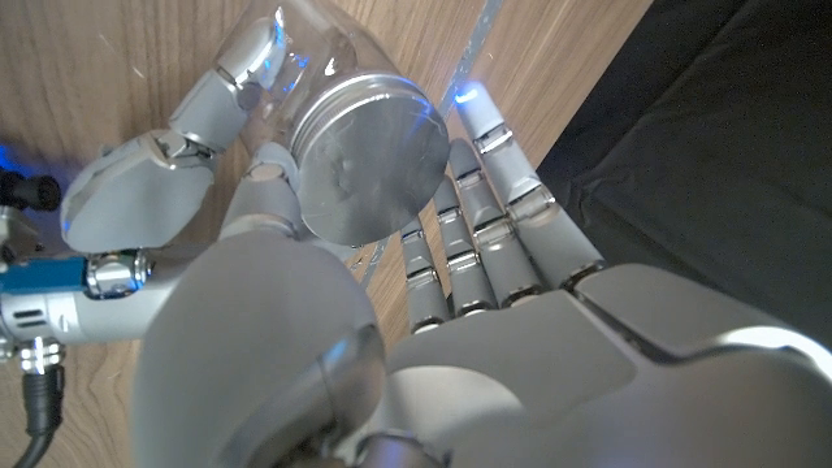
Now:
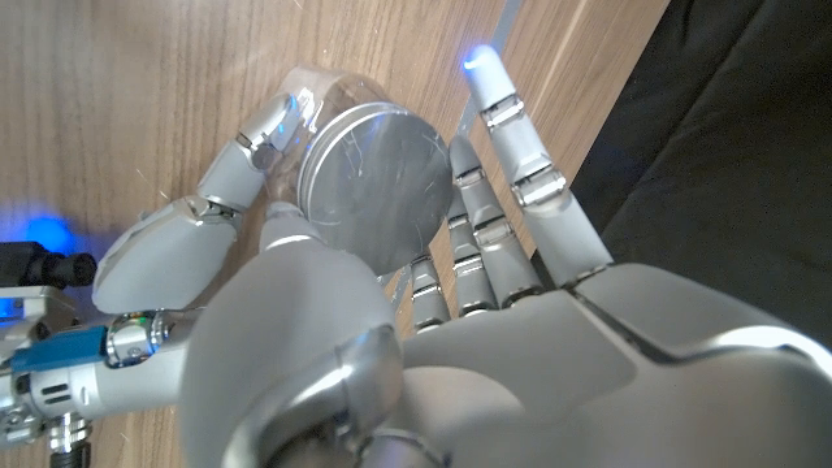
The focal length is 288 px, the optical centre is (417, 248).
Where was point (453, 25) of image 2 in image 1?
out of view
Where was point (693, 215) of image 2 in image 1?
[699, 140]
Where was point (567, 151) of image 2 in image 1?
[589, 58]
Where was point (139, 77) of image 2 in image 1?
out of view
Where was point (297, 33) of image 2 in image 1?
out of view
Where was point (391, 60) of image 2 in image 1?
out of view
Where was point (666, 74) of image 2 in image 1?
out of view
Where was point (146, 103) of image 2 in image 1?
out of view
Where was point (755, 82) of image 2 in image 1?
out of view
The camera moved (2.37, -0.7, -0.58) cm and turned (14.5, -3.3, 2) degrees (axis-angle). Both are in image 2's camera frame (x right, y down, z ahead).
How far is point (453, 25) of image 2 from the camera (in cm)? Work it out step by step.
In image 1: out of view, so can't triangulate
Depth ≈ 24.2 cm
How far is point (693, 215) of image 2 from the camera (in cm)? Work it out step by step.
In image 1: (699, 140)
Lens distortion: small, but non-square pixels can throw off triangulation
Depth ≈ 42.7 cm
